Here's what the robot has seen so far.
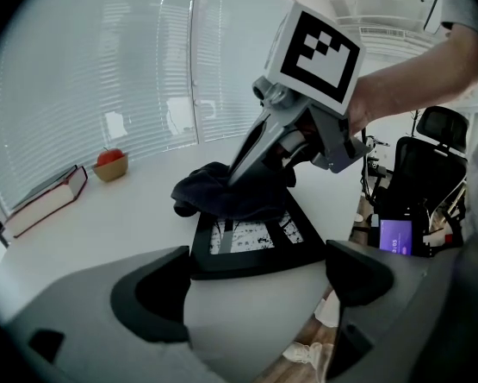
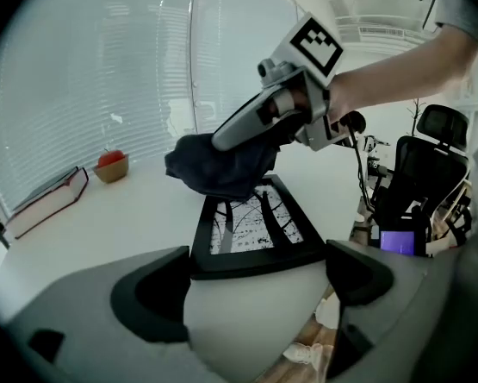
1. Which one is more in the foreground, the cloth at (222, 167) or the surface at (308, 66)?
The surface at (308, 66).
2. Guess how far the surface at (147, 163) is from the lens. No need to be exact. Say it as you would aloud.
Forty-one centimetres.
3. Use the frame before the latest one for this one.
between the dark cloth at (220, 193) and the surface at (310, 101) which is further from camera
The dark cloth at (220, 193).
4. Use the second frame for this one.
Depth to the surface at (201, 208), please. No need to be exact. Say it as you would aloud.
Eighteen centimetres.
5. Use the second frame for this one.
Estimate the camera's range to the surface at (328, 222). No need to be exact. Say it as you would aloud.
Thirteen centimetres.
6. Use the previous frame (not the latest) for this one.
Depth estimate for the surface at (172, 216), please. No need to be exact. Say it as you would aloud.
Seventeen centimetres.
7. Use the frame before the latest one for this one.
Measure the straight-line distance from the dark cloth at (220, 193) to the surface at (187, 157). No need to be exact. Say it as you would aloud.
Thirty-one centimetres.
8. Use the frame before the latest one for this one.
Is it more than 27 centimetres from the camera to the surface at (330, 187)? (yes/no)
No.
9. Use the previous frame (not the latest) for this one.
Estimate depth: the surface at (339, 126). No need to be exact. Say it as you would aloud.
Eight centimetres.
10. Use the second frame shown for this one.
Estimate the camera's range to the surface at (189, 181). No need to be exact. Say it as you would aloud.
Seventeen centimetres.
